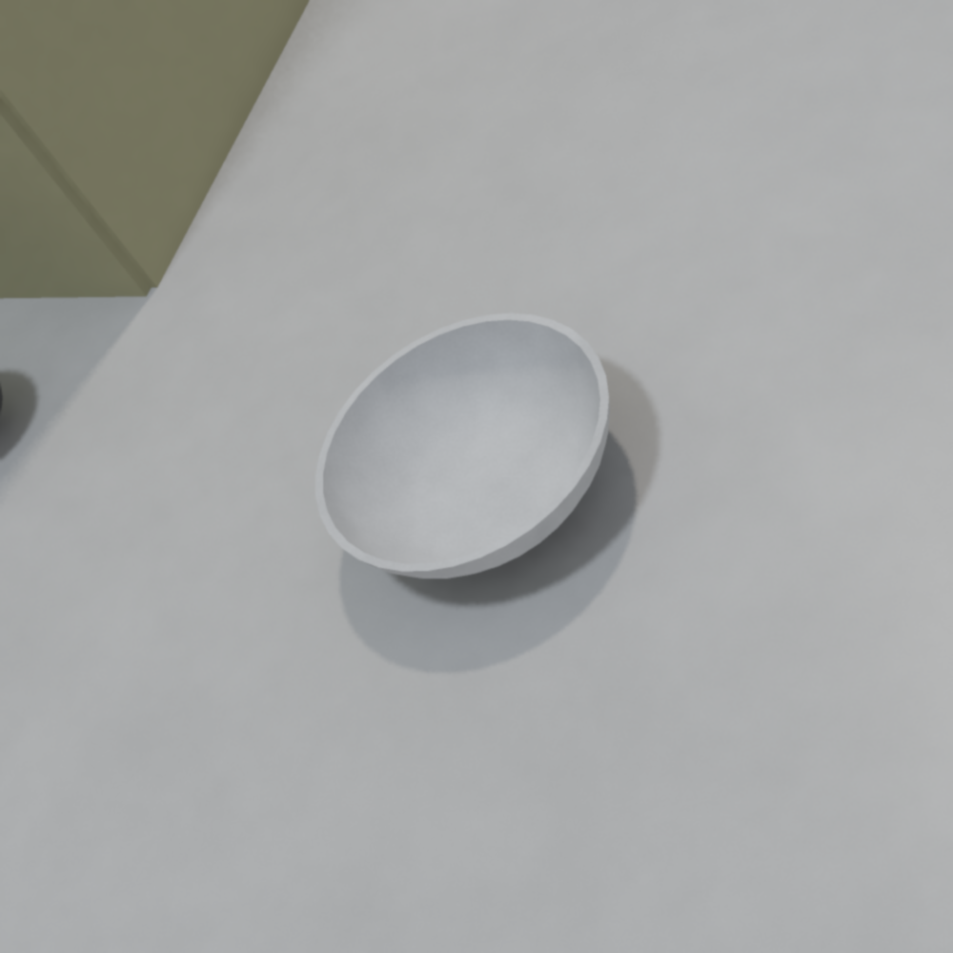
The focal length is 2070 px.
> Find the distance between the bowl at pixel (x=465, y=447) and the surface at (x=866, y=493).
Best guess: 153 mm.
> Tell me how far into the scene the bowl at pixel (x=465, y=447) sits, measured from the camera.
Around 741 mm.
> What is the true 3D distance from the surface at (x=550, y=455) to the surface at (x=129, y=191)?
They're about 249 mm apart.
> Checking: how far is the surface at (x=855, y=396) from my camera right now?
685 mm.
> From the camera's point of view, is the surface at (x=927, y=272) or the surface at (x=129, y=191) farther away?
It's the surface at (x=129, y=191).
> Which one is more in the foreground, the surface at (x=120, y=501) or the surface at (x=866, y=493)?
It's the surface at (x=866, y=493).
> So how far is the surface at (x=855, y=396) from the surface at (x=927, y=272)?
Best guess: 55 mm.
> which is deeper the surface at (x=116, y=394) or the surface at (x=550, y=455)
The surface at (x=116, y=394) sits farther back.
